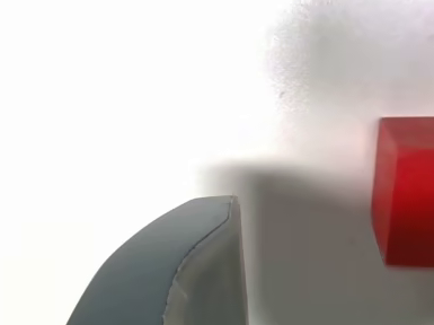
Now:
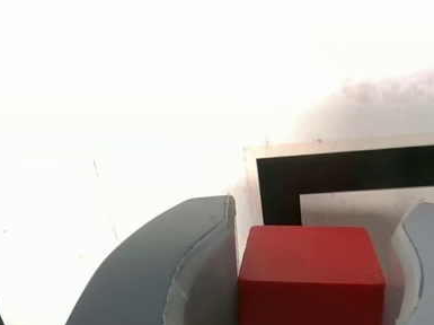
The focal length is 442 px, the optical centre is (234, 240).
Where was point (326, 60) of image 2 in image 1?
out of view
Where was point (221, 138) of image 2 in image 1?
out of view
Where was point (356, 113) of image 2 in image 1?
out of view
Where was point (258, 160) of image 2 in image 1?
out of view
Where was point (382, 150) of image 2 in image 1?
out of view
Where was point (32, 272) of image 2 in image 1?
out of view
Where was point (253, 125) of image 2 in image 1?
out of view
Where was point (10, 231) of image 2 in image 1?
out of view
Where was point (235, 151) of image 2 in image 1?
out of view
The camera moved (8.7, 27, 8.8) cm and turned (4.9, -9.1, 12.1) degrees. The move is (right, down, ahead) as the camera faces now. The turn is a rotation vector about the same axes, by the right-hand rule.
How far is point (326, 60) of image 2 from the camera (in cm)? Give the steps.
Match in image 1: out of view, so can't triangulate
Estimated depth ≈ 17.5 cm
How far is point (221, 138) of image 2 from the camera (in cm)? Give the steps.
Match in image 1: out of view, so can't triangulate
Estimated depth ≈ 19.7 cm
